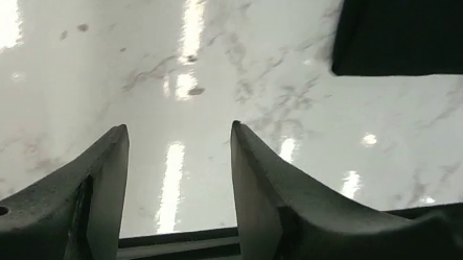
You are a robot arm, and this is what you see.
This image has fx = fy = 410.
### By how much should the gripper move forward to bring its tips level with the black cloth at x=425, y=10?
13.3 centimeters

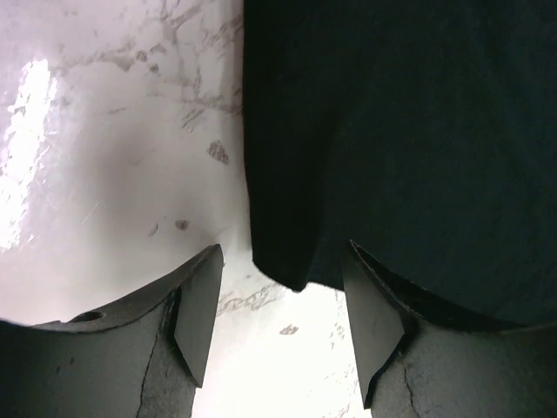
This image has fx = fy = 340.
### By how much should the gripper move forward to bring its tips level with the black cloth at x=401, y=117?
6.1 centimeters

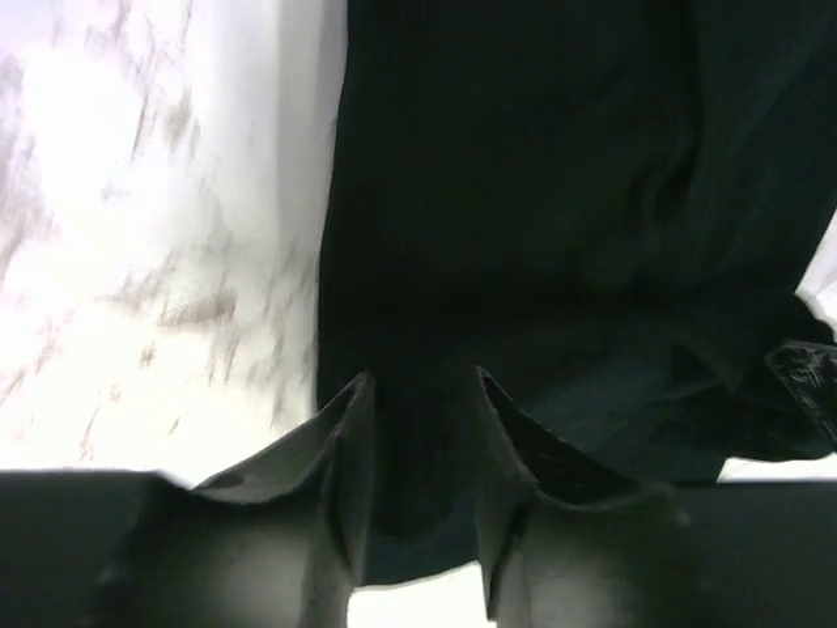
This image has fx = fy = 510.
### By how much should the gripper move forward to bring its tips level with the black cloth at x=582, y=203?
6.5 centimeters

